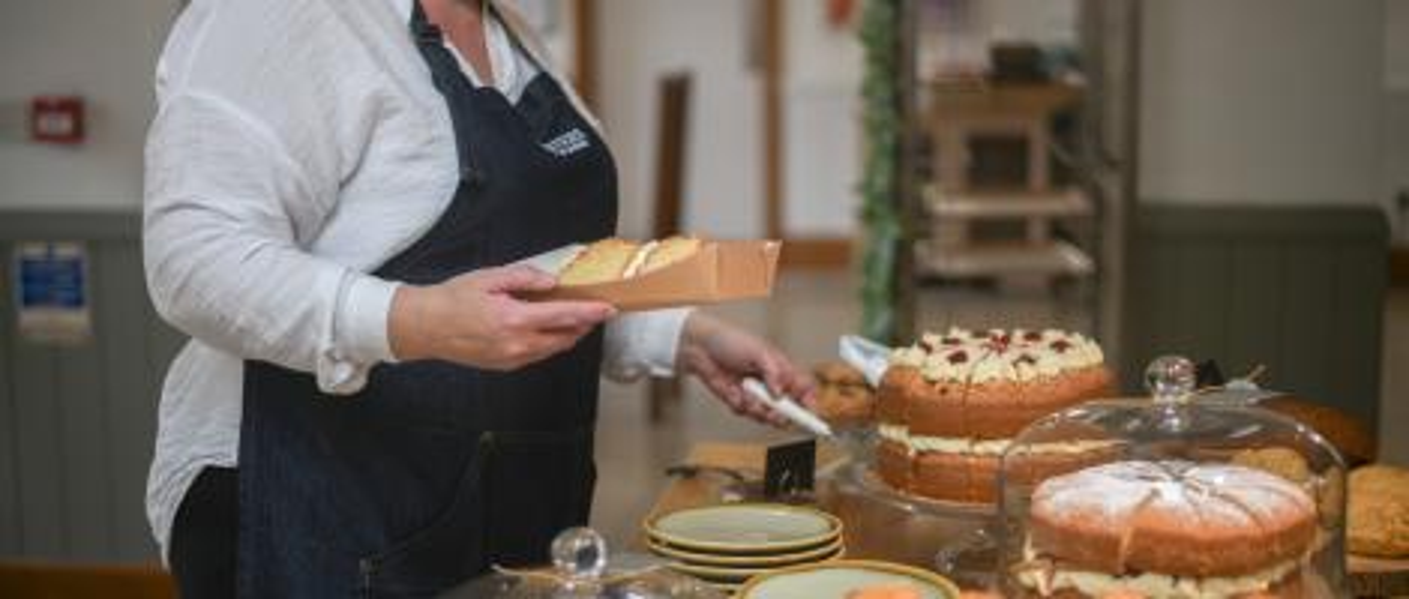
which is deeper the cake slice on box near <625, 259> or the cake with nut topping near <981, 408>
cake with nut topping
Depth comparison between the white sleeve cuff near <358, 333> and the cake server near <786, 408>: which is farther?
cake server
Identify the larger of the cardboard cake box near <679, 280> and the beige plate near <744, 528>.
cardboard cake box
